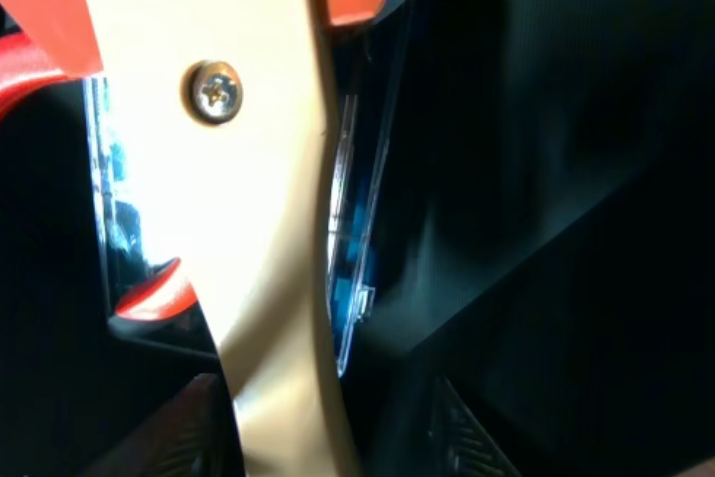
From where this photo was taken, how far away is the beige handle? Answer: 6.1 cm
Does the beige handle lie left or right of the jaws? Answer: left
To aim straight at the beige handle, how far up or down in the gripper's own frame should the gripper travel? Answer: up 7.1 cm
